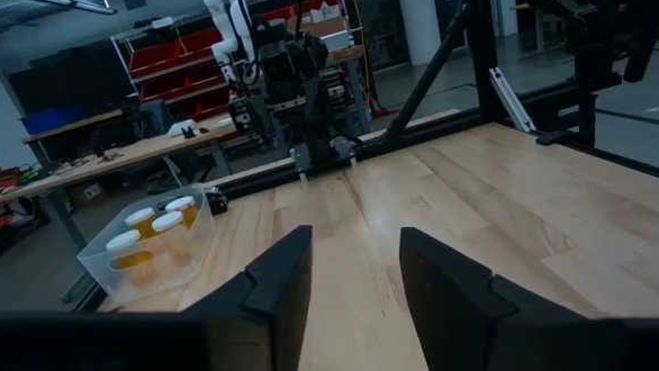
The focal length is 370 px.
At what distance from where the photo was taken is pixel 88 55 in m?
4.300

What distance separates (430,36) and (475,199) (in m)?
5.182

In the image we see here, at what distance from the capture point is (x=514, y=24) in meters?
4.925

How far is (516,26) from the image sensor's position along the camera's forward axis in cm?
491.5

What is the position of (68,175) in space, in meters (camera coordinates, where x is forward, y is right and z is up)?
(2.226, -1.613, 0.059)

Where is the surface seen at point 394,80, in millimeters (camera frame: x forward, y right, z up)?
(5074, 902, 1469)

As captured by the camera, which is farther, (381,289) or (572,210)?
(572,210)

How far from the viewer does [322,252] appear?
0.480 metres

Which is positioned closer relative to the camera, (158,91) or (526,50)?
(158,91)

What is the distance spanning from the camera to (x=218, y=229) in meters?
0.640

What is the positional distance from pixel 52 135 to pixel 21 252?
1323 millimetres

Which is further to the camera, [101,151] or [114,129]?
[114,129]

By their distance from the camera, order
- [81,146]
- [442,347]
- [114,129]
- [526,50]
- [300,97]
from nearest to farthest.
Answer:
[442,347]
[300,97]
[114,129]
[81,146]
[526,50]

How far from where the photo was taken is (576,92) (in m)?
0.846

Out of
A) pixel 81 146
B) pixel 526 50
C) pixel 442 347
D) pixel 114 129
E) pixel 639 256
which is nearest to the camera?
pixel 442 347

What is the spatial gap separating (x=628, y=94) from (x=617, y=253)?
357.0 cm

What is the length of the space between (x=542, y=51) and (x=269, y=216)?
5056 mm

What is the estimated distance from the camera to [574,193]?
17.57 inches

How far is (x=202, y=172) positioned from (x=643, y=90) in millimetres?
3972

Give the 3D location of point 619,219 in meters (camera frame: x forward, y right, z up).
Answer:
(0.380, 0.305, -0.036)

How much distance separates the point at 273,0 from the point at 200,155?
1.914 metres

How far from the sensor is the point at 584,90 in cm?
83.7

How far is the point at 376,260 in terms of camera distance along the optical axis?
43.1 centimetres
